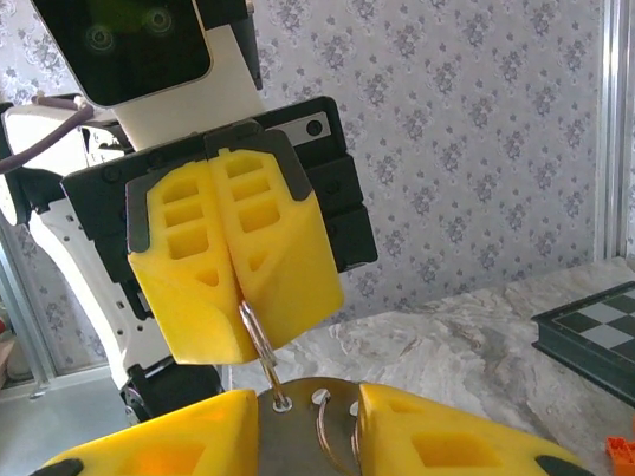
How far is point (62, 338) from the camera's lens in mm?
745

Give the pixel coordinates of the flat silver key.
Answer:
(291,429)

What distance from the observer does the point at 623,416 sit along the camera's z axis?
19.09 inches

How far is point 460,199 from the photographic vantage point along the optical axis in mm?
811

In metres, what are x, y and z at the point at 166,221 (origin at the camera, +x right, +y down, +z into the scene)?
(-0.041, -0.004, 0.122)

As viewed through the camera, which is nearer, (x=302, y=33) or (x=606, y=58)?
(x=302, y=33)

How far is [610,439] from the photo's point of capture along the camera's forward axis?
439 millimetres

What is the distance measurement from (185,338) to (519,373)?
0.559m

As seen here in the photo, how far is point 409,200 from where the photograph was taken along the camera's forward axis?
31.13 inches

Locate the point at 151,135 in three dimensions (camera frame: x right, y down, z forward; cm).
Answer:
(-5.9, -3.7, 16.2)

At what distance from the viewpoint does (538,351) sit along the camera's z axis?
609mm

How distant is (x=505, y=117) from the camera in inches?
30.94

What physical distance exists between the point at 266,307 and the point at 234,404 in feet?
0.080

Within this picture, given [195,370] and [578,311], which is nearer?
[195,370]

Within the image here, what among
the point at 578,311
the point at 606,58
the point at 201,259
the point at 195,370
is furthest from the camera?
the point at 606,58

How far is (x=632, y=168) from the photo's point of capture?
2.681 feet

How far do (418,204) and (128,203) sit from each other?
70.5cm

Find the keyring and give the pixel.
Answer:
(259, 337)

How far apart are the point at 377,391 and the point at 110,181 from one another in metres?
0.118
